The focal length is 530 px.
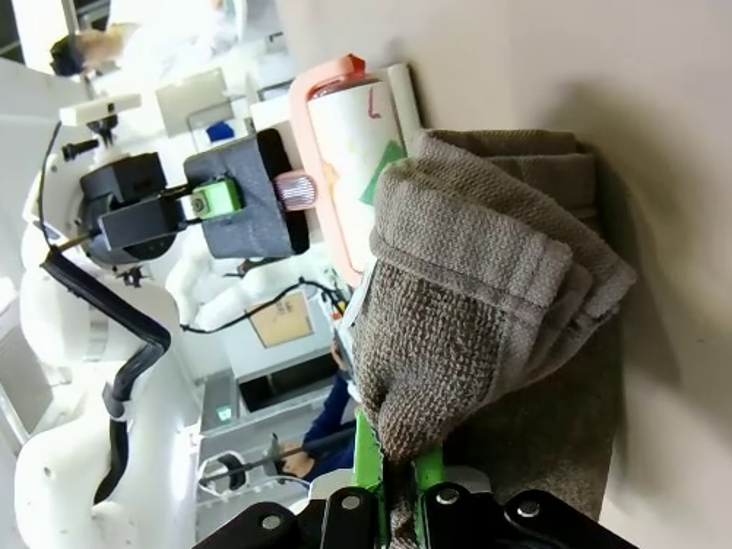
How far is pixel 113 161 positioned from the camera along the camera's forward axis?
1.427ft

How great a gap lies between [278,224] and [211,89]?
5.125 metres

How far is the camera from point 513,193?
12.1 cm

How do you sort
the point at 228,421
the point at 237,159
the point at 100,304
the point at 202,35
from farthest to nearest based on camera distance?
the point at 228,421, the point at 202,35, the point at 100,304, the point at 237,159

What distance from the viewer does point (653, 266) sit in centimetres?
14.4

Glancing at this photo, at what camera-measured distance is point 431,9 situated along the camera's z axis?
23.2 cm

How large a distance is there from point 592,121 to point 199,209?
11.59 inches

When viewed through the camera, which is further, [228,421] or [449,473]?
[228,421]

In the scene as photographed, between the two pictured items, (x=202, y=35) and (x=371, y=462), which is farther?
(x=202, y=35)

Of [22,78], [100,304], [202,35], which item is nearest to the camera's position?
[100,304]

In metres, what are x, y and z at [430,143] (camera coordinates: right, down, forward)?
(0.016, -0.032, 0.129)

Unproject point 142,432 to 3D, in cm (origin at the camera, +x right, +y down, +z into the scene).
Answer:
(-178.9, 125.9, 388.6)

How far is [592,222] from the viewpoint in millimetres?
156

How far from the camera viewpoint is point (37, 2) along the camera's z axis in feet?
13.414

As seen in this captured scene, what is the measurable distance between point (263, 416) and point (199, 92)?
329.2 centimetres

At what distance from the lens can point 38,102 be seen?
12.498ft

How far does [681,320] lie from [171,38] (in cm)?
188.7

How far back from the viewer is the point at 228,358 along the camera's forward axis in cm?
541.6

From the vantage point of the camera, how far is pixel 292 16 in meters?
0.595

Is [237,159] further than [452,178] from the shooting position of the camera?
Yes

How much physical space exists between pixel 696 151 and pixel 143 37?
1929 mm

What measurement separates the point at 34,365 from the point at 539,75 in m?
3.288

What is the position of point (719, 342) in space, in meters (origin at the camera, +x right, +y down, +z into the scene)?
(0.097, 0.018, 0.123)
